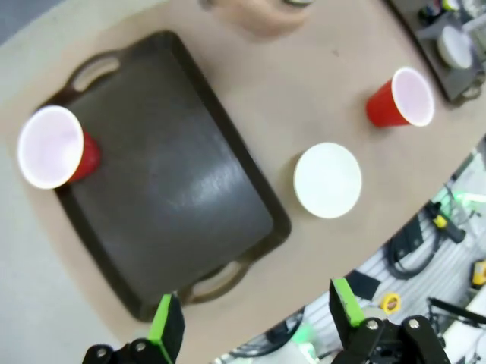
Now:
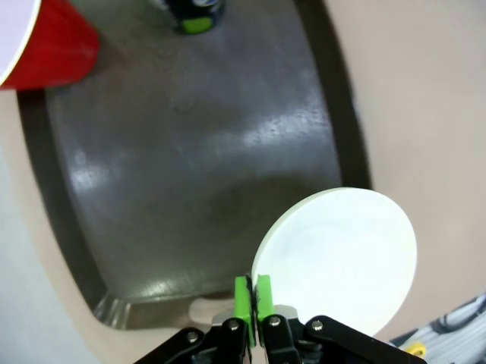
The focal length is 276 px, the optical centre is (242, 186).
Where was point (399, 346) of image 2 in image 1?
[373, 301]
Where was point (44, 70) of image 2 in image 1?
[84, 168]
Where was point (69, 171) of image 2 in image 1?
[97, 230]
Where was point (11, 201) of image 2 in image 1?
[55, 262]
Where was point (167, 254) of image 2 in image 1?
[171, 260]
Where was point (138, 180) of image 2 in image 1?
[143, 220]
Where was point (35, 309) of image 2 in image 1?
[85, 342]
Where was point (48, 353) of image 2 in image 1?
out of view
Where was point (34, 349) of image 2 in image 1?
out of view
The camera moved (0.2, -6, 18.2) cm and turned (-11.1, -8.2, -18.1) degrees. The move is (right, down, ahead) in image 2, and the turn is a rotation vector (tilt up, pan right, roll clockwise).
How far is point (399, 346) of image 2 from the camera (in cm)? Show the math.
Match in image 1: (373, 301)
Lens distortion: too large to triangulate
Depth: about 46.1 cm
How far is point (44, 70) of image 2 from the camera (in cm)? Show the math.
Match in image 1: (84, 168)
Lens distortion: too large to triangulate
Depth: about 13.9 cm
